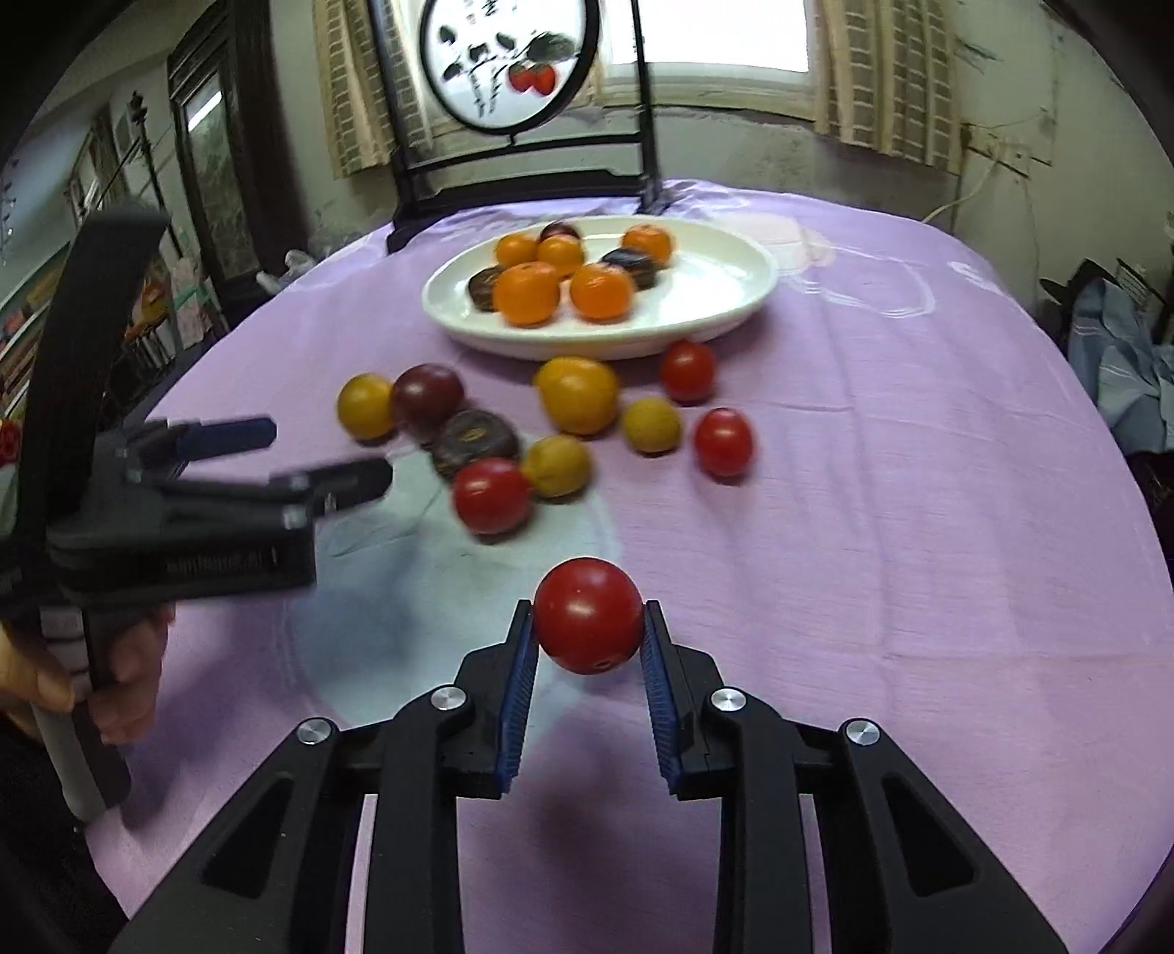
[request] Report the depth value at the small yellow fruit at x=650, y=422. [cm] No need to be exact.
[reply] around 20 centimeters
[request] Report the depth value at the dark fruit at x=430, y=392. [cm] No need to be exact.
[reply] around 21 centimeters
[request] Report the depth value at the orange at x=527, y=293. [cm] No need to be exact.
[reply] around 27 centimeters
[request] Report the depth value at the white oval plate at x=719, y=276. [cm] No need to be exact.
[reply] around 32 centimeters
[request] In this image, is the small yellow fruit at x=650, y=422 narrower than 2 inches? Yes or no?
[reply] yes
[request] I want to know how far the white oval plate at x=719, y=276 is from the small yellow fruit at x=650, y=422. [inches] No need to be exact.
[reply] around 8 inches
